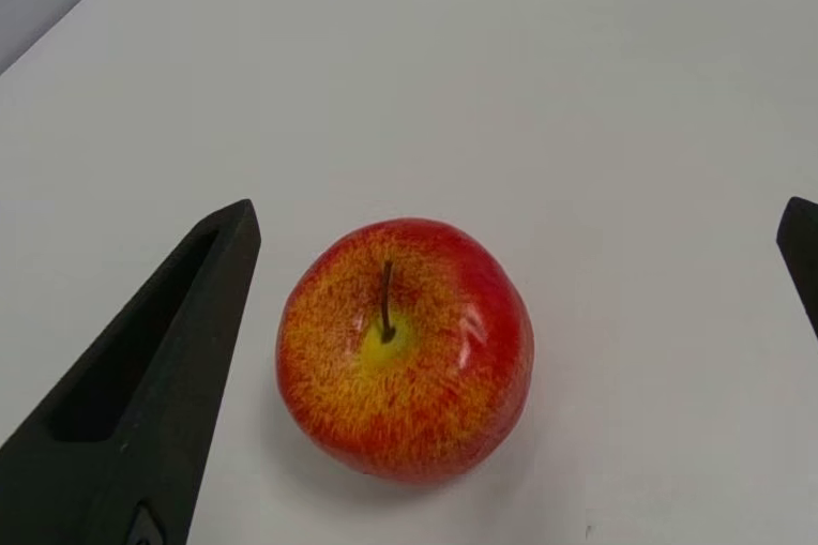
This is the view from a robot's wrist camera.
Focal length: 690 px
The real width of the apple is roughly 3.0 inches.
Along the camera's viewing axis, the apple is 7.7 inches out.
